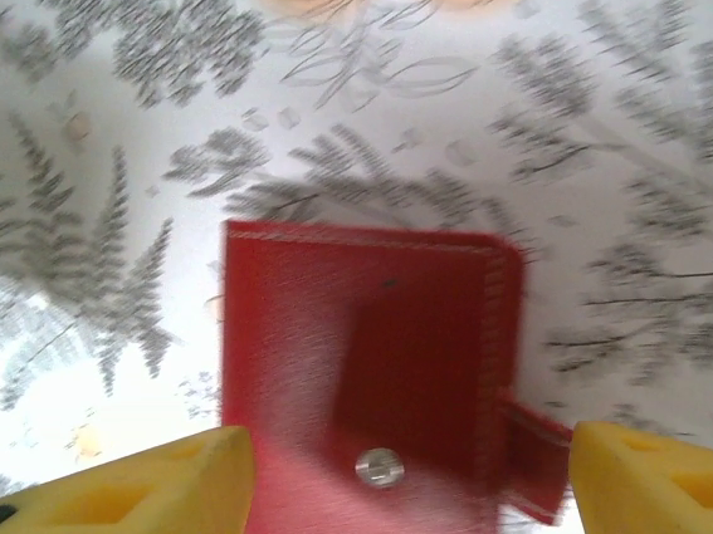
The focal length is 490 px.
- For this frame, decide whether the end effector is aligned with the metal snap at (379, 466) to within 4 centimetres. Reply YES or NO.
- YES
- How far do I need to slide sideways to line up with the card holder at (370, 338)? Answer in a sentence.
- I'd say 0.9 centimetres left.
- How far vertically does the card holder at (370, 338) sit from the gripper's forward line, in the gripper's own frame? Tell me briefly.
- Roughly 1.2 centimetres up.
